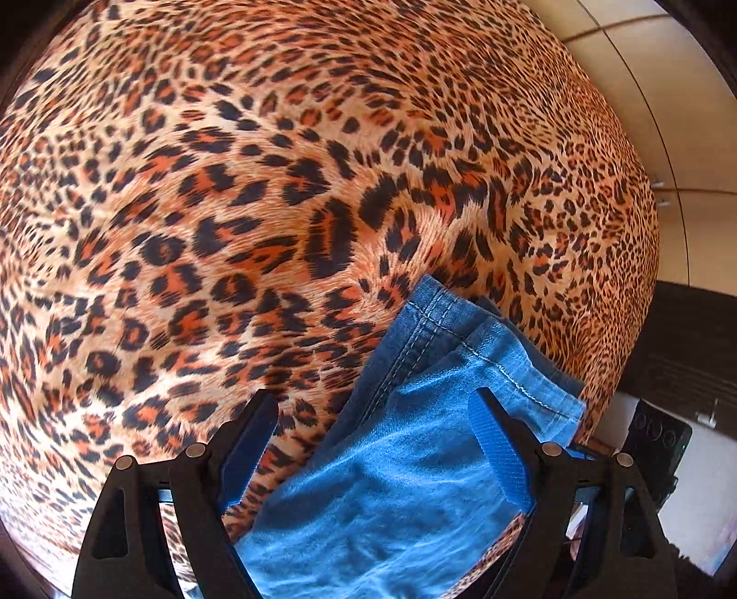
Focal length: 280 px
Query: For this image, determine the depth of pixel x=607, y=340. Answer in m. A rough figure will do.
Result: Pixel x=607, y=340 sits about 0.23 meters away.
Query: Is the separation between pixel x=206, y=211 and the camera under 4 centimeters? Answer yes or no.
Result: no
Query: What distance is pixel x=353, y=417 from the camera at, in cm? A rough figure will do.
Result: 14 centimeters.
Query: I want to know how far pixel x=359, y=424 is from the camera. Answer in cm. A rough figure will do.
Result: Depth: 14 centimeters.
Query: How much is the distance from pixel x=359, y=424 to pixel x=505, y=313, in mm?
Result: Straight line: 108 millimeters.
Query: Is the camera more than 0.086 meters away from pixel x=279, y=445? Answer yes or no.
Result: yes
